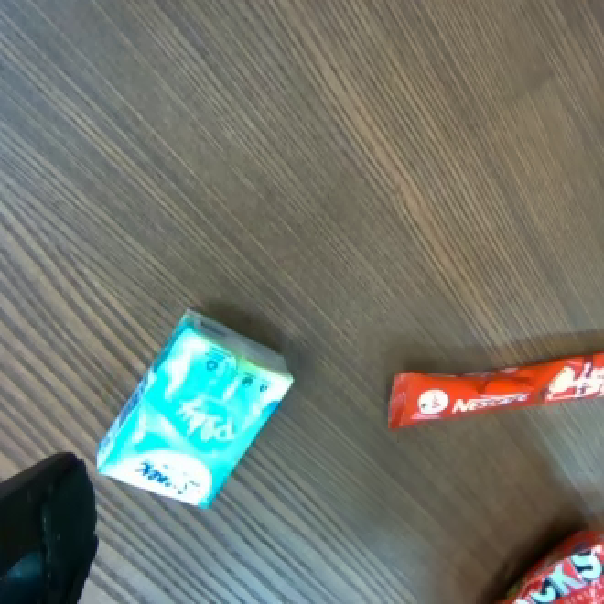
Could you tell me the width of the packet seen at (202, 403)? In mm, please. Best guess: 51 mm.
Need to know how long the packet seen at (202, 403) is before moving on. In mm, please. Roughly 75 mm at its longest.
